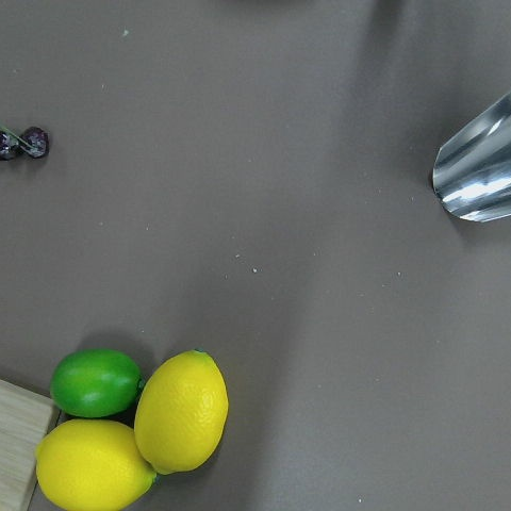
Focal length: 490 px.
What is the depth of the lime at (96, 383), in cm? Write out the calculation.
Actual size ≈ 6.8 cm
Endpoints: (50, 383), (142, 383)
Size in the image = 142 - 50 = 92 px
Depth = focal length * actual size / size in the image = 490 * 6.8 / 92 = 36.2 cm
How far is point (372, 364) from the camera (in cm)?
39.7
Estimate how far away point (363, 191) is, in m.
0.412
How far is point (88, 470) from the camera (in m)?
0.352
